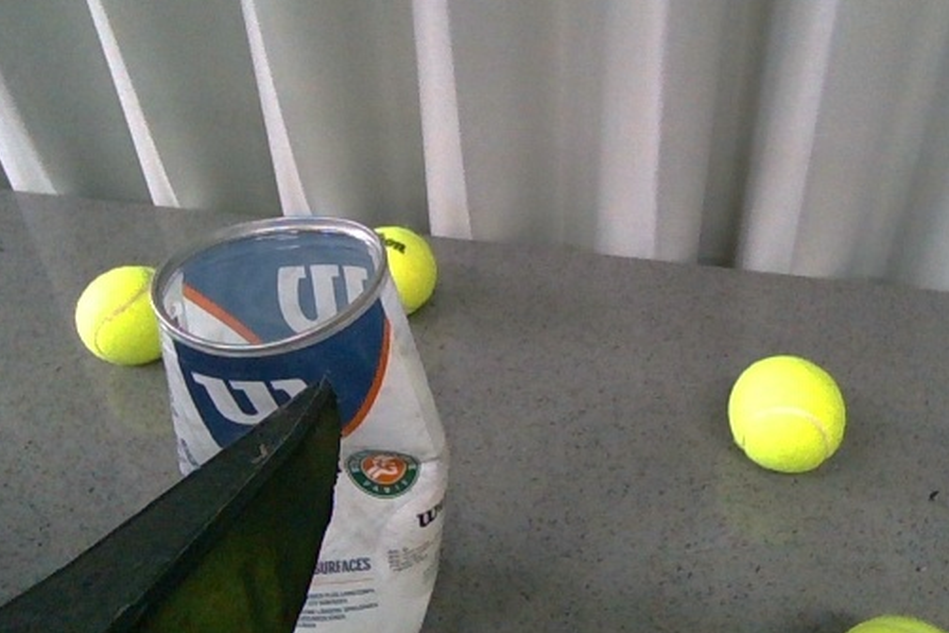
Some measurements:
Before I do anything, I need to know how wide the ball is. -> 2.7 inches
